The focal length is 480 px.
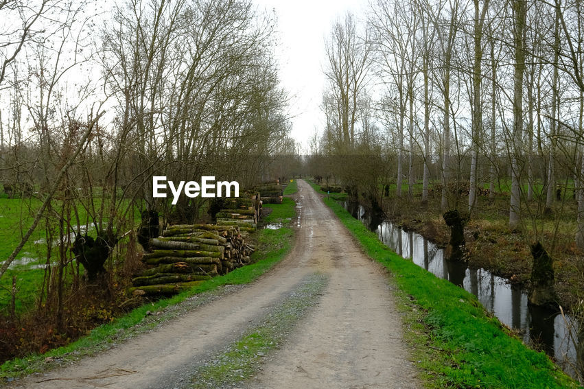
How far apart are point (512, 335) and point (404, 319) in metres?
2.24

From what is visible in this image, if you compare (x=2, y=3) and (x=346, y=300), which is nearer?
(x=2, y=3)

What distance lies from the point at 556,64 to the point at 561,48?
0.57 meters

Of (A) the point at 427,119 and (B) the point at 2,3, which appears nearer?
(B) the point at 2,3

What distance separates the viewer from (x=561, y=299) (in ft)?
43.8

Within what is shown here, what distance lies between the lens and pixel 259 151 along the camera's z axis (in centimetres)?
3428

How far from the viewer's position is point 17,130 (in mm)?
10666

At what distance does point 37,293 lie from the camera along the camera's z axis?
41.6 feet

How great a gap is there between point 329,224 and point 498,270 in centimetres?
1264

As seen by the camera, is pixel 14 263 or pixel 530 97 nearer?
pixel 530 97

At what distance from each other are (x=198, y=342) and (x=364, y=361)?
2.65 metres

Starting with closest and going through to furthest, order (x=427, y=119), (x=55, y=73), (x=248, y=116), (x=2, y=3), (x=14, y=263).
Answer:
(x=2, y=3)
(x=55, y=73)
(x=14, y=263)
(x=248, y=116)
(x=427, y=119)

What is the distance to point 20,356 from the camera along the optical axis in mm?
8338

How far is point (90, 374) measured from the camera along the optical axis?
622 centimetres

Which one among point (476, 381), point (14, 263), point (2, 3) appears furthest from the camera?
point (14, 263)

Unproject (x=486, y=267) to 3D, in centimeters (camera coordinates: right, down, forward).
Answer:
(719, 269, 1825)

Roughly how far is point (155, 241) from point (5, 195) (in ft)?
15.8

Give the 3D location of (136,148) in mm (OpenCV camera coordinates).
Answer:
(-4440, -1311, 13337)

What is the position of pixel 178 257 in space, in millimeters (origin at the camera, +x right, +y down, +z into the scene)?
(-3516, 1947, 14636)

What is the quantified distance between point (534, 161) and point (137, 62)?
12.6 meters

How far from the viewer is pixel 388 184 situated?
44832 mm

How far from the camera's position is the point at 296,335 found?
805 centimetres

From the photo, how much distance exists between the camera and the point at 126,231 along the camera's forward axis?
51.9 ft
